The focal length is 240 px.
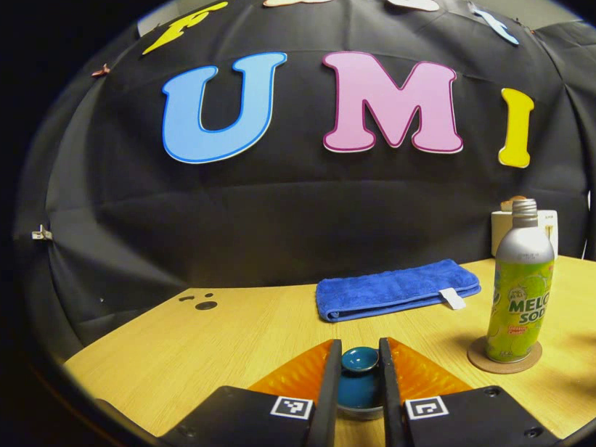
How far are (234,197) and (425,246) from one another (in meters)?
0.501

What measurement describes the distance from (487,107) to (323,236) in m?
0.662

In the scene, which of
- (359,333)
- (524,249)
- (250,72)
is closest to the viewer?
(524,249)

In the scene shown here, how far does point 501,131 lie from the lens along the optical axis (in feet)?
1.480

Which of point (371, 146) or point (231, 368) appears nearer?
point (231, 368)

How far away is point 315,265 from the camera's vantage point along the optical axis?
1.867 feet

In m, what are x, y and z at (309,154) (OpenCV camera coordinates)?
(0.019, -0.177, 0.519)

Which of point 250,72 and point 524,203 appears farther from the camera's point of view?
point 250,72

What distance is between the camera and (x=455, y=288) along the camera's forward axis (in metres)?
0.358

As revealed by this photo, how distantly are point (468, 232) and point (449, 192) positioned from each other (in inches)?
5.79

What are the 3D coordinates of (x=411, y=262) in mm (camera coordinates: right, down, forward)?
(291, 115, 549)

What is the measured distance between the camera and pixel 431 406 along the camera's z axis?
46mm

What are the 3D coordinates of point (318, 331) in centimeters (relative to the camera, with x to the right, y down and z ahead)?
(2.2, 19.0, 33.0)

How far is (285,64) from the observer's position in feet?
1.594

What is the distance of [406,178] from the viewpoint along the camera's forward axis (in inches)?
20.29

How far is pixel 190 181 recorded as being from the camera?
0.538m

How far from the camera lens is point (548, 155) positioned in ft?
1.370

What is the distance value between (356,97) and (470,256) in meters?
0.593

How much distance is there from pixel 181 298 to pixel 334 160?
1.816 ft

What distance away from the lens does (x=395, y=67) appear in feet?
1.550

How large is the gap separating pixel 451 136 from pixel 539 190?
39.8 centimetres

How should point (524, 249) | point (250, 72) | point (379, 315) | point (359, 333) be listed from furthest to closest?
point (250, 72) > point (379, 315) > point (359, 333) > point (524, 249)

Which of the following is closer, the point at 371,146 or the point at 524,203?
the point at 524,203
